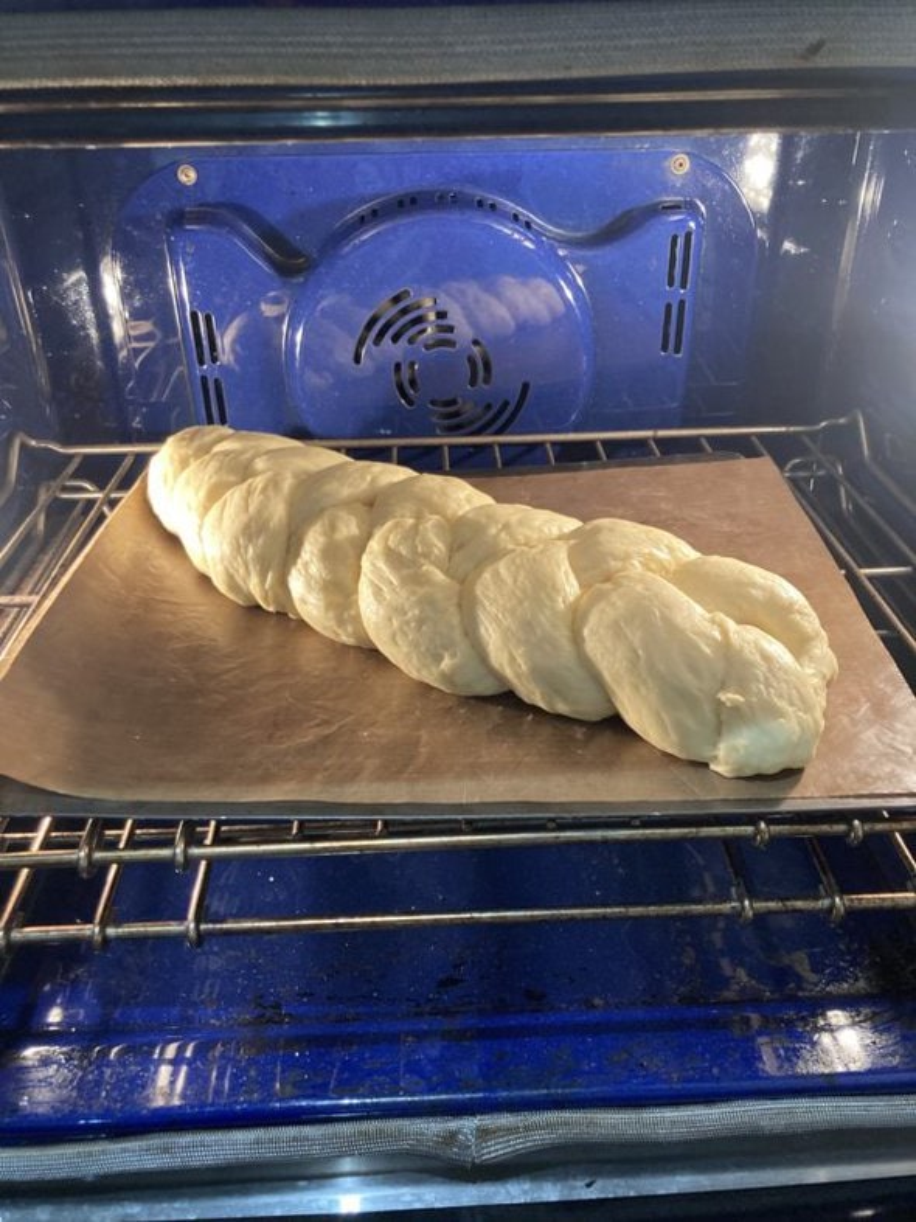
the braided bread dough at (506, 593) span across (centimetres):
11
true distance the vent slot at (677, 292) to the braided bread dough at (506, 593) (centimetres):
28
est. length of the vent slot at (677, 292) (centimetres):
9
the convection fan cover at (430, 289) size along longest axis (centimetres):
42
